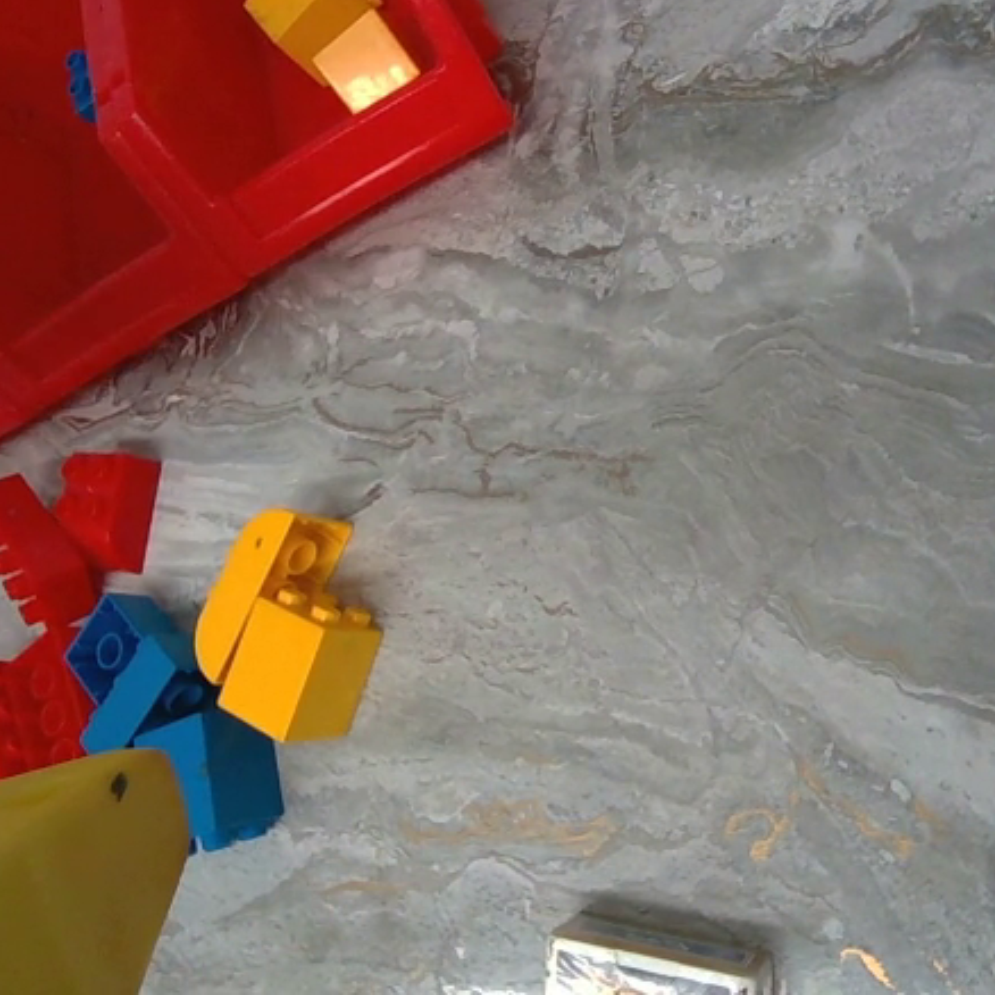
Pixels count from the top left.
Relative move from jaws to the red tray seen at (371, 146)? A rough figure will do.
It's 8cm left, 4cm up and 25cm forward.
